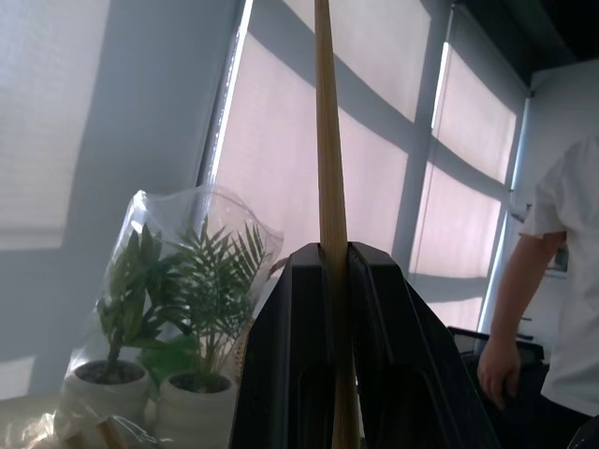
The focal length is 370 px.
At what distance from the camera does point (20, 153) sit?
0.697m

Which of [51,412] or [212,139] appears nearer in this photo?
[51,412]

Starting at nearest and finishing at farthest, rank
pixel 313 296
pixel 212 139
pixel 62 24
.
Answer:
pixel 313 296 < pixel 62 24 < pixel 212 139

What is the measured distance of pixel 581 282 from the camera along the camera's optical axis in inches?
34.20

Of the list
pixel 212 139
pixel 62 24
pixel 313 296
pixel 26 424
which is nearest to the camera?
pixel 313 296

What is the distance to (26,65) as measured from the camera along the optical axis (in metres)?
0.696

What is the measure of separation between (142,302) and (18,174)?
1.458 feet

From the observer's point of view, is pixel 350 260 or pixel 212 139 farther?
pixel 212 139

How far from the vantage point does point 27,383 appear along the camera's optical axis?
723 millimetres

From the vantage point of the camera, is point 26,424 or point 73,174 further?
point 73,174

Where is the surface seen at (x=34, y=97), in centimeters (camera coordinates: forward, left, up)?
(70.9, 51.2, 25.1)

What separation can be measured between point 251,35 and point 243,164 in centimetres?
35.4

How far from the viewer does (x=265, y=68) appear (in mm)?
1050

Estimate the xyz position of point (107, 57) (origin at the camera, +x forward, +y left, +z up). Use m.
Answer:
(0.783, 0.409, 0.364)

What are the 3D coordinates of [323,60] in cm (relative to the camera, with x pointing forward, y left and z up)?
(10.7, -0.7, 4.9)

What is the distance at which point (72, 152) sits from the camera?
760mm

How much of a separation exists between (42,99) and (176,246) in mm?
495

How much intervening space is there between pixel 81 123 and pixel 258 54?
0.508 meters

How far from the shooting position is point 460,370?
0.060 m

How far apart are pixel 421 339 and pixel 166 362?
477 mm

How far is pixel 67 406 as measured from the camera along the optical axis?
41.4 cm

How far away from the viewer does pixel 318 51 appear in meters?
0.110

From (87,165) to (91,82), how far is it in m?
0.174
